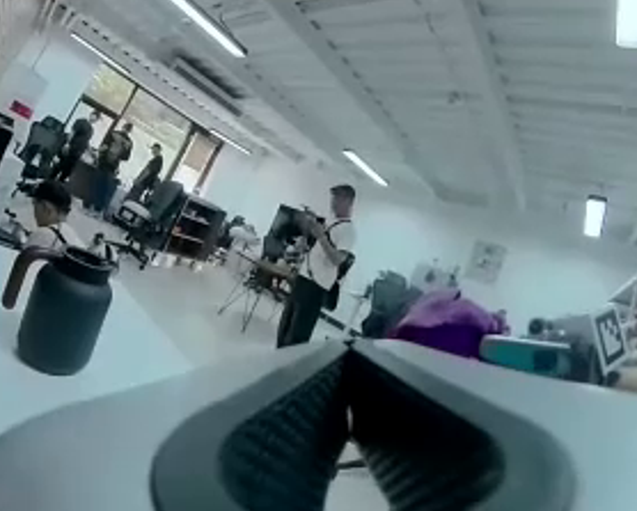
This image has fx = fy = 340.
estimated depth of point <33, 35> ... 385 cm
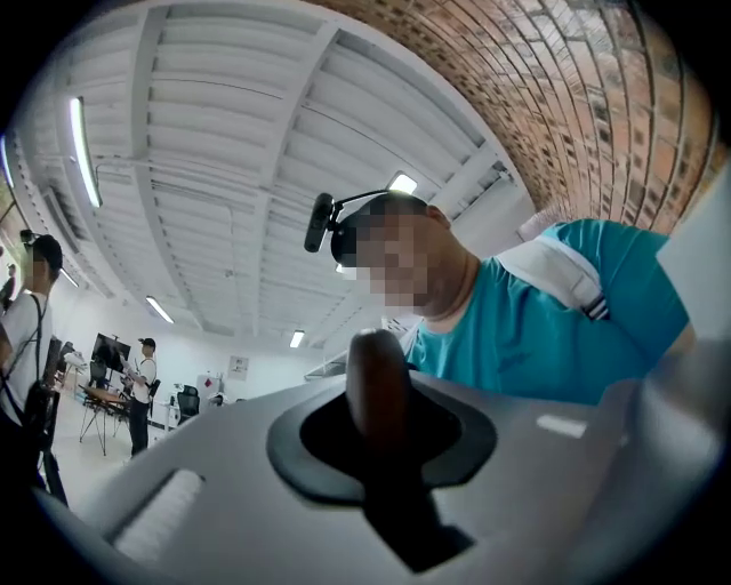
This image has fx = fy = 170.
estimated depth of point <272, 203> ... 157 cm
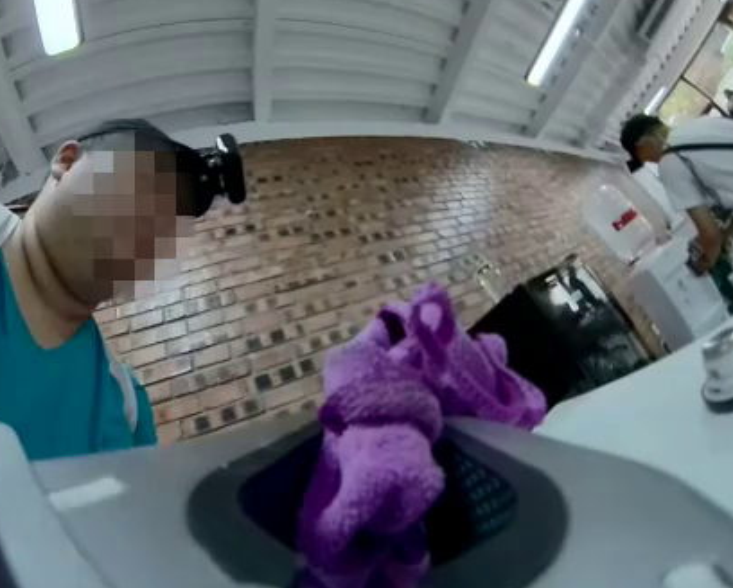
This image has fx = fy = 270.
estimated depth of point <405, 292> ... 104 cm
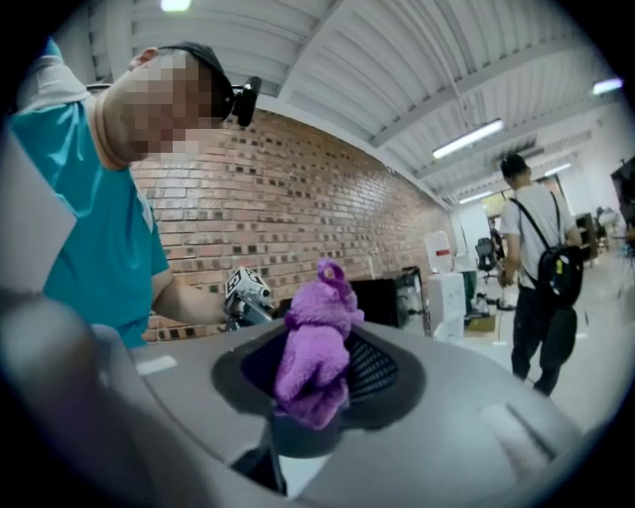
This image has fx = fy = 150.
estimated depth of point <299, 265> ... 87 cm
